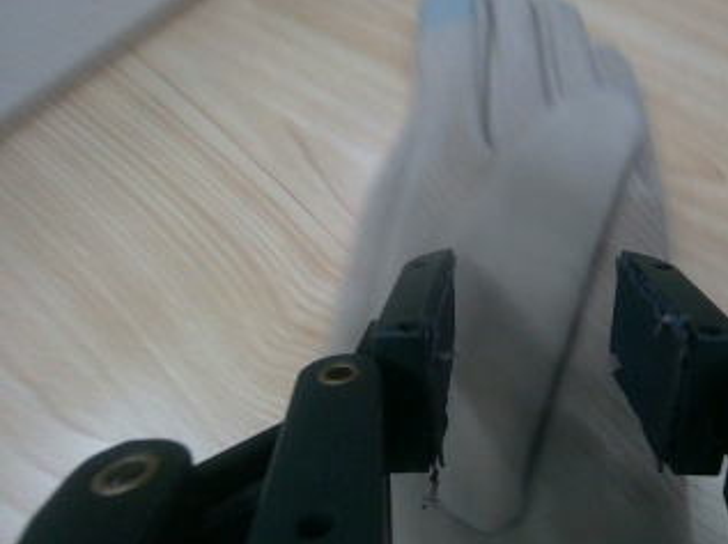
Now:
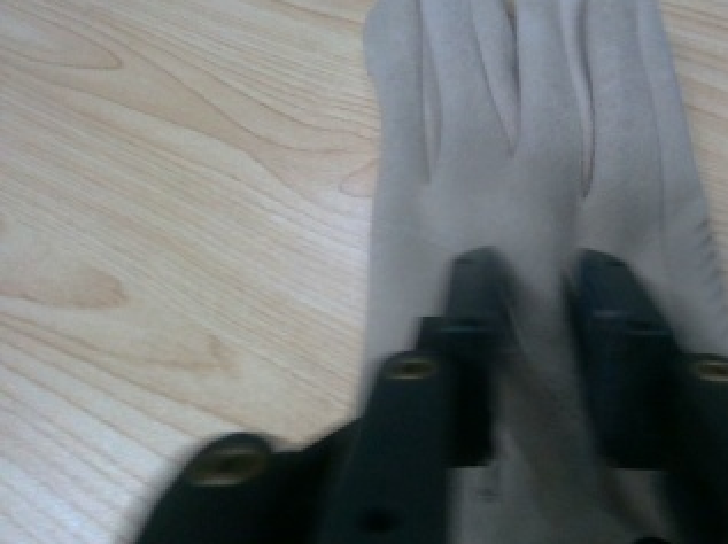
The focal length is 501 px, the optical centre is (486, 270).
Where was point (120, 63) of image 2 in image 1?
[718, 172]
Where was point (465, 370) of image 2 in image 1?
on the gripper
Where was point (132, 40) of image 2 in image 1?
[716, 142]
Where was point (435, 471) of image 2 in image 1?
on the gripper
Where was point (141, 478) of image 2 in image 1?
out of view
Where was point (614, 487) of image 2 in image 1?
moved
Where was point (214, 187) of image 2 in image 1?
out of view
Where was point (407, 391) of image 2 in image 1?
on the gripper
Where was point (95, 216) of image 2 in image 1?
out of view
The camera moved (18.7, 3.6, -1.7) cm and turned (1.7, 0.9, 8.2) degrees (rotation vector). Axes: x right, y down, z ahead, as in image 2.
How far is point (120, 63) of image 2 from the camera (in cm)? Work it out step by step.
Match in image 1: (718, 172)
Lens distortion: small
Without the rotation = (718, 172) rotated by (-1.7, -0.9, -8.2) degrees = (692, 157)
Shift in x = 692 − 120 = 572 px
Pixels from centre = 692 − 486 = 206 px
Depth = (focal length × move right − pixels from centre × move ahead) ÷ shift = (501 × 18.7 − 206 × (-1.7)) ÷ 572 = (9368.7 − (-350.2)) ÷ 572 = 9718.9 ÷ 572 = 17.0 cm
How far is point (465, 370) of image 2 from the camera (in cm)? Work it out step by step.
Match in image 1: it moves with the camera, so can't triangulate
Depth by eye ≈ 7.3 cm
